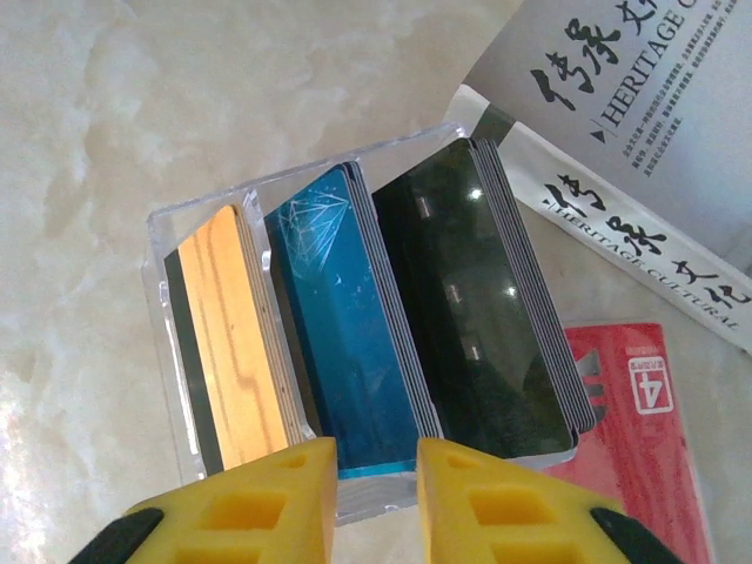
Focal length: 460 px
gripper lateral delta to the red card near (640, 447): 4 inches to the right
